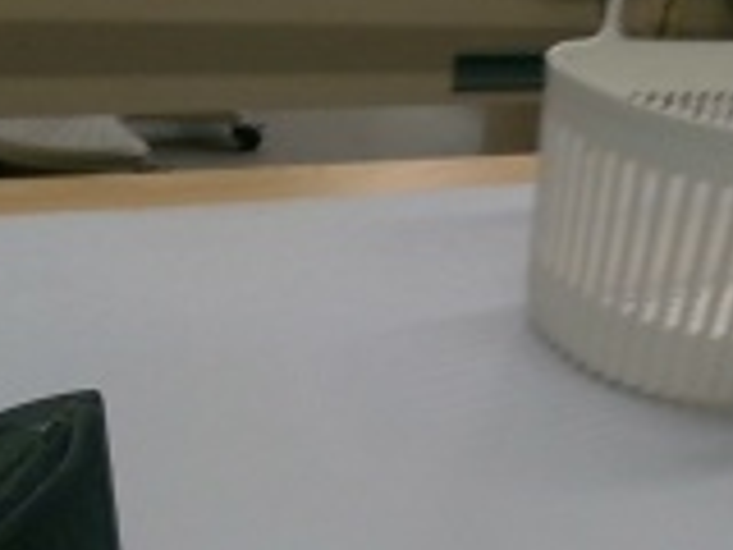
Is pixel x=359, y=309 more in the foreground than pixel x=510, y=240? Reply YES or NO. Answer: YES
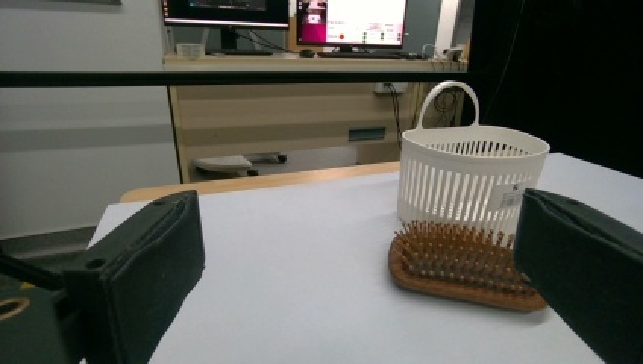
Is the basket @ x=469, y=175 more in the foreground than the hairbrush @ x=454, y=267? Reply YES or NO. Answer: NO
